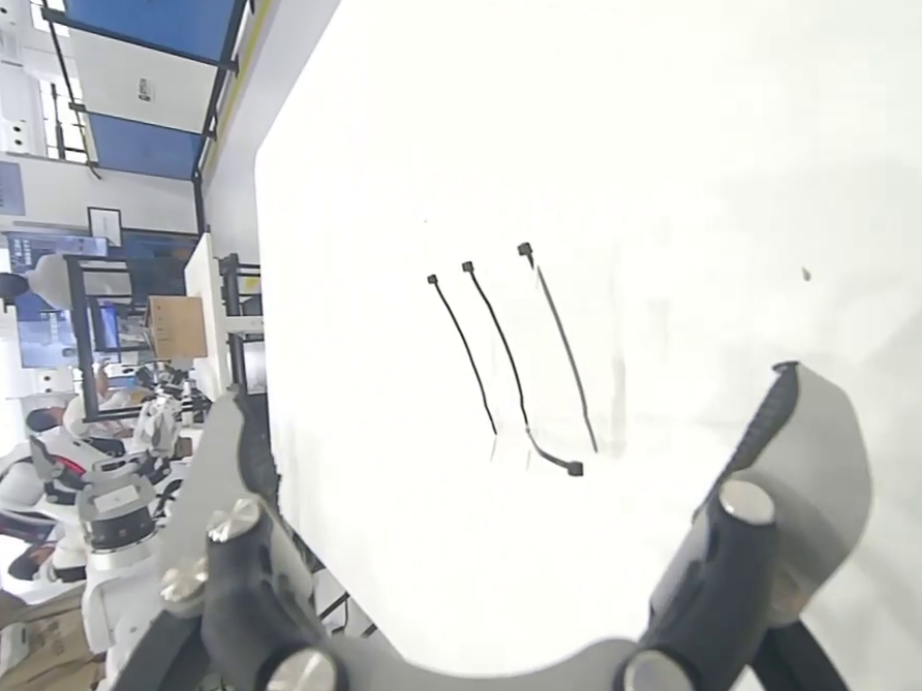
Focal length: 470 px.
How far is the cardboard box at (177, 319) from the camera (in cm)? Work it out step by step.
Physical span ≈ 21.9 cm
Edges: (176, 296), (179, 358)
Span in pixels = sqrt((179 - 176)^2 + (358 - 296)^2) = 62 px
Distance = focal length * physical span / span in pixels = 470 * 21.9 / 62 = 166.0 cm
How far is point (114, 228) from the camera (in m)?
4.230
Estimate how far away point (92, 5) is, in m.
2.771
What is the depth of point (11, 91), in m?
3.733
